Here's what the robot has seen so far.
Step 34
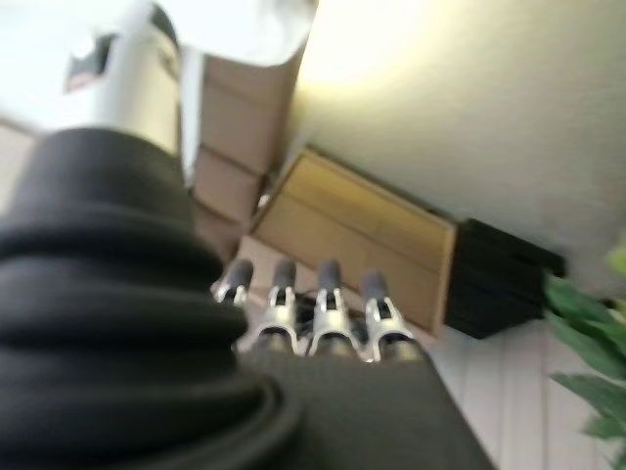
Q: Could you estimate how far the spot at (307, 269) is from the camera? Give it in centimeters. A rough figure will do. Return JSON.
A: {"result_cm": 65}
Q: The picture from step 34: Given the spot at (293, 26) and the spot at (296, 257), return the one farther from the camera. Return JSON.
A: {"result": "spot at (296, 257)"}
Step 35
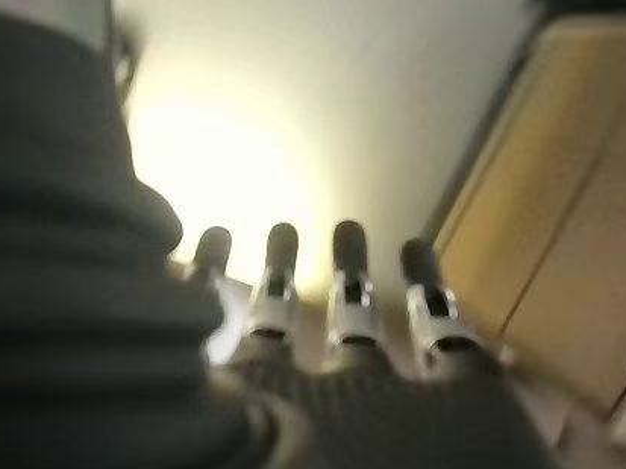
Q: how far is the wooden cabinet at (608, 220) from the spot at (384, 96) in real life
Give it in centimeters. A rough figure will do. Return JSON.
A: {"result_cm": 29}
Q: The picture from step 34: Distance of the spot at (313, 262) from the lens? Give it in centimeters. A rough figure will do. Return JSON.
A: {"result_cm": 66}
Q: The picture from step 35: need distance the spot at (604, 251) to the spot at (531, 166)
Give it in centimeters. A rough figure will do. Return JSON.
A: {"result_cm": 14}
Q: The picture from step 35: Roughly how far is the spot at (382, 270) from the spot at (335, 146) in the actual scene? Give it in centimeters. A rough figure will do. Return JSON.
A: {"result_cm": 20}
